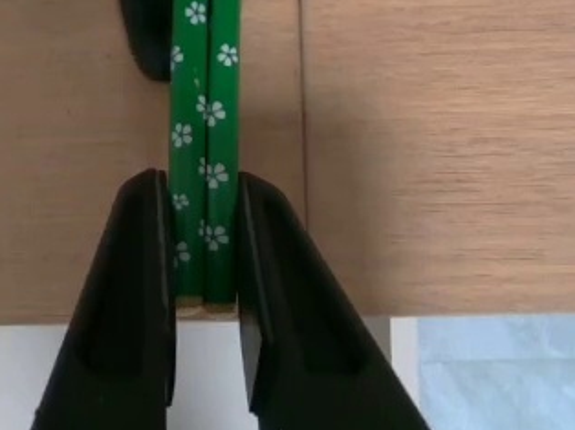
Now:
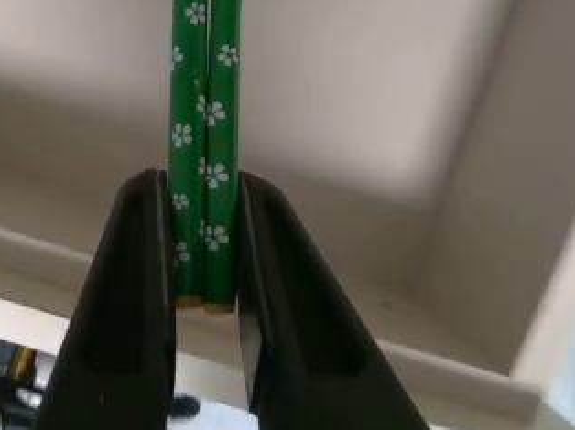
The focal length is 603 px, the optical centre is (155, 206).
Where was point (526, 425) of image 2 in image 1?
out of view
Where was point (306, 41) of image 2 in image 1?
[210, 402]
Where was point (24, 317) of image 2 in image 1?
out of view
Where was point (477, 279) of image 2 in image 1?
out of view
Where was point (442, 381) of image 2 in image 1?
out of view
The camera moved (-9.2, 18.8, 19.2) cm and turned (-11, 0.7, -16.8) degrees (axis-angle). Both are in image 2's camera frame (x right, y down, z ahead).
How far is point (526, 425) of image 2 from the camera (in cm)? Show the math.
Match in image 1: out of view, so can't triangulate
Depth ≈ 26.3 cm
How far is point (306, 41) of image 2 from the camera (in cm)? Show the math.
Match in image 1: (210, 402)
Lens distortion: small
Corrected for the turn = (210, 402) rotated by (11, -0.7, 16.8) degrees = (160, 288)
Parallax in y = 288 - 41 = 247 px
Pixels from centre = 288 - 206 = 82 px
Depth = (focal length * move down - pixels from centre * move ahead) / parallax = (603 * 18.8 - 82 * 19.2) / 247 = (11336.4 - 1574.4) / 247 = 9762 / 247 = 39.5 cm
